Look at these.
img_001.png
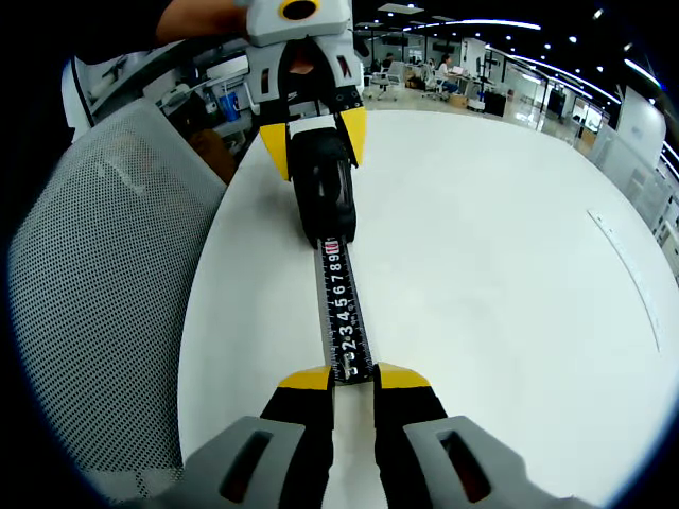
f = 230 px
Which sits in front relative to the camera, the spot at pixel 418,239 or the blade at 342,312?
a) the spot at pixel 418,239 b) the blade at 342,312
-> b
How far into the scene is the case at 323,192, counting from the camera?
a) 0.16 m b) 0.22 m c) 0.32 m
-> a
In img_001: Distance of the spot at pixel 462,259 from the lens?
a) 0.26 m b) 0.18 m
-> b
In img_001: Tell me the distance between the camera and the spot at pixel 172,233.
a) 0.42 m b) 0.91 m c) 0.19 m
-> c
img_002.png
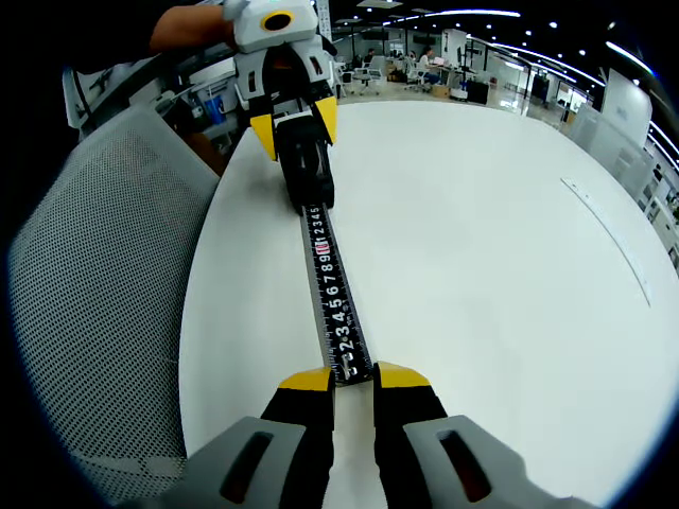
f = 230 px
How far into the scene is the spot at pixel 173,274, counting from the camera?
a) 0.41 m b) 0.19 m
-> b
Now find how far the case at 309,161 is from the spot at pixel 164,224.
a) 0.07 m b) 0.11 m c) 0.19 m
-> c
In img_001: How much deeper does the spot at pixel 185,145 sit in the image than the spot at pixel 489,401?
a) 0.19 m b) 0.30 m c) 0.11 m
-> c
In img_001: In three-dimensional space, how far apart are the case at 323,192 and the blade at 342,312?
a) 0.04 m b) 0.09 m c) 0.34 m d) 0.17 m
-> b
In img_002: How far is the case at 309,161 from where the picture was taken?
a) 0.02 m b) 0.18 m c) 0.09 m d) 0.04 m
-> b
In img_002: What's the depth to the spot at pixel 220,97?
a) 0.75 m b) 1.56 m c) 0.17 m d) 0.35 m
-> a
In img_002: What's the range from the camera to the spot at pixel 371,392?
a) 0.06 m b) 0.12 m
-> b
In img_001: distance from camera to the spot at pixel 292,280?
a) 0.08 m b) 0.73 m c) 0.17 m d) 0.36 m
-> c
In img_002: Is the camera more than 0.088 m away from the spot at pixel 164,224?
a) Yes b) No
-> a
